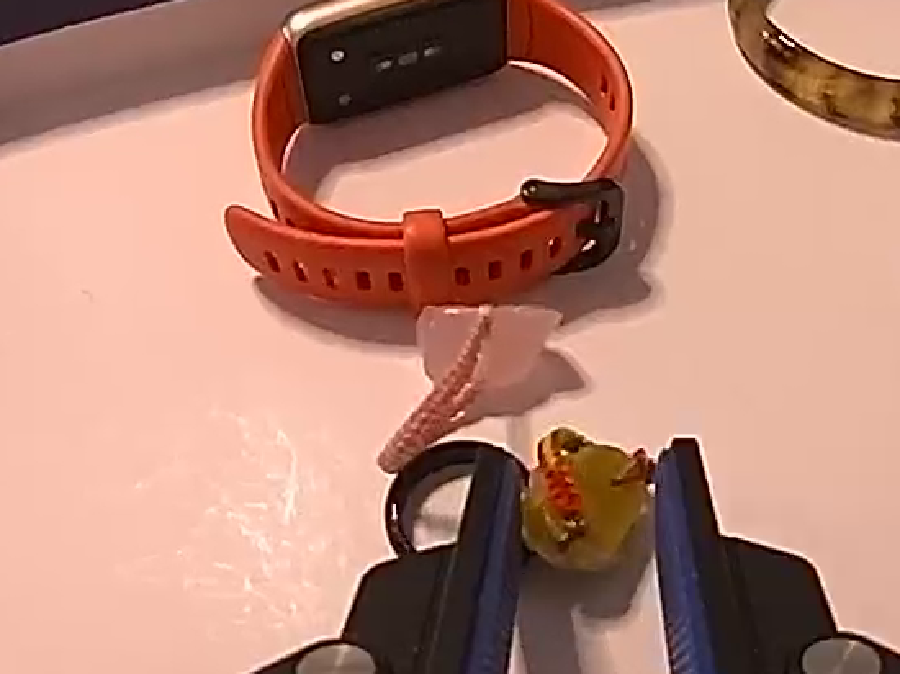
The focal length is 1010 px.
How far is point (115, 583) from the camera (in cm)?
12.8
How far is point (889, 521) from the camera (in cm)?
14.1
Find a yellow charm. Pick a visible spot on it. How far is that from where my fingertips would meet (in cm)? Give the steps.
Where the fingertips would meet: at (581, 482), depth ≈ 13.1 cm
Yellow charm: at (580, 504), depth ≈ 12.7 cm
Ahead = object depth − fingertip depth = 12.7 − 13.1 = -0.4 cm
Right of the fingertips ≈ 0.0 cm
Down from the fingertips ≈ 0.2 cm
Straight-line distance = √(ahead² + right² + down²) = √((-0.4)² + 0.0² + 0.2²) = 0.4 cm
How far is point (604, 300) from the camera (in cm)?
16.5
